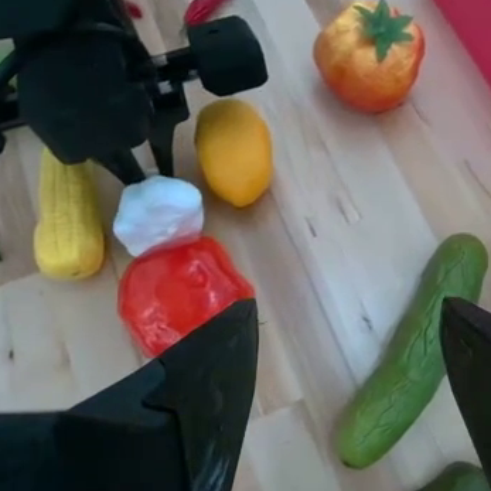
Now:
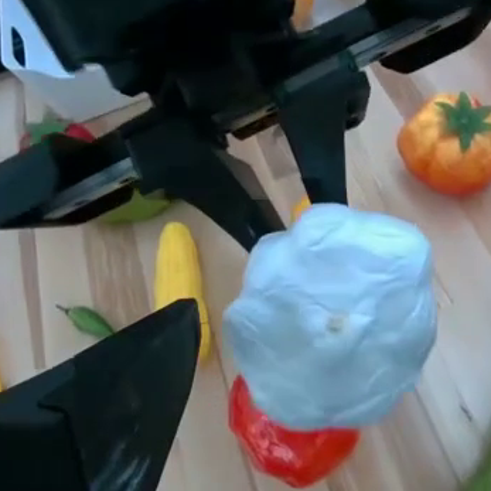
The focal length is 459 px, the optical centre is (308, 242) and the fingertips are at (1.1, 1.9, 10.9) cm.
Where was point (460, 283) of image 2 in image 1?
[370, 200]
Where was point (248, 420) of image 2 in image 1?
[137, 307]
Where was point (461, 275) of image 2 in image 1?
[372, 192]
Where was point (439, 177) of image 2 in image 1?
[354, 87]
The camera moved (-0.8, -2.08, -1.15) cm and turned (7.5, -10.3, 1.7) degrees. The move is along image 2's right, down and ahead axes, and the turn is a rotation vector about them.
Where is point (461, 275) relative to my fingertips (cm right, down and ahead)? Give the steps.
In image 1: (372, 192)
Lens distortion: small
Without the rotation = (372, 192) rotated by (-7.5, 10.3, -1.7) degrees = (458, 248)
Parallax in y = 248 - 275 = -27 px
Pixels from centre = 248 - 242 = 6 px
Depth = (focal length · move down - pixels from centre · move ahead) / parallax = (459 · (-2.08) - 6 · (-1.15)) / (-27) = (-954.72 - (-6.9)) / (-27) = -947.82 / (-27) = 35.1 cm
Right of the camera = (x - centre x) · depth / focal length = (461 - 308) · 35.1 / 459 = 11.7 cm
Down from the camera = (y - centre y) · depth / focal length = (275 - 242) · 35.1 / 459 = 2.5 cm
From the fingertips = (right, down, depth) - fingertips = (11.7, 2.5, 35.1) - (1.1, 1.9, 10.9) = (10.6, 0.6, 24.2) cm
Would closing now pinch that exact spot? no
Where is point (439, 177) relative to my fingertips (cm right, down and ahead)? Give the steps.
In image 1: (354, 87)
Lens distortion: small
Without the rotation = (354, 87) rotated by (-7.5, 10.3, -1.7) degrees = (433, 145)
Parallax in y = 145 - 177 = -32 px
Pixels from centre = 145 - 242 = -97 px
Depth = (focal length · move down - pixels from centre · move ahead) / parallax = (459 · (-2.08) - (-97) · (-1.15)) / (-32) = (-954.72 - 111.55) / (-32) = -1066.27 / (-32) = 33.3 cm
Right of the camera = (x - centre x) · depth / focal length = (439 - 308) · 33.3 / 459 = 9.5 cm
Down from the camera = (y - centre y) · depth / focal length = (177 - 242) · 33.3 / 459 = -4.7 cm
From the fingertips = (right, down, depth) - fingertips = (9.5, -4.7, 33.3) - (1.1, 1.9, 10.9) = (8.4, -6.6, 22.4) cm
Would closing now pinch that exact spot? no
